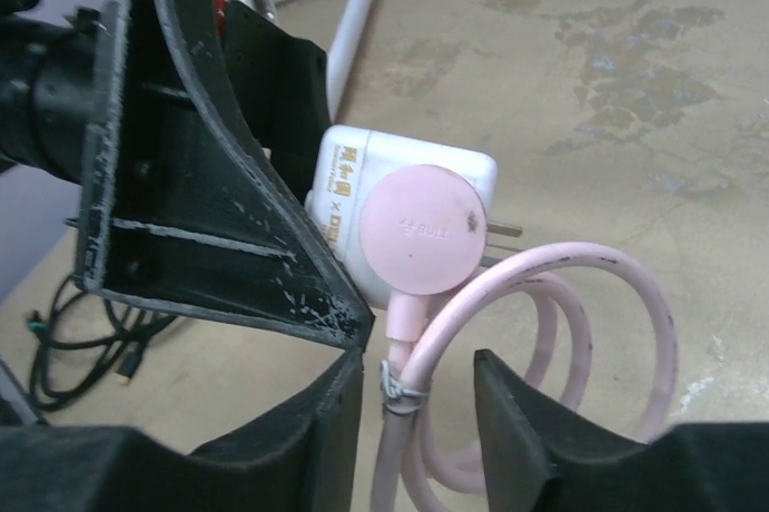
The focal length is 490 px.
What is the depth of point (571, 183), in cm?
32.7
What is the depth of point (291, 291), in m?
0.144
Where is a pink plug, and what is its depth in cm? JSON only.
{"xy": [424, 222], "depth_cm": 13.5}
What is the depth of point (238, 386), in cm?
34.6
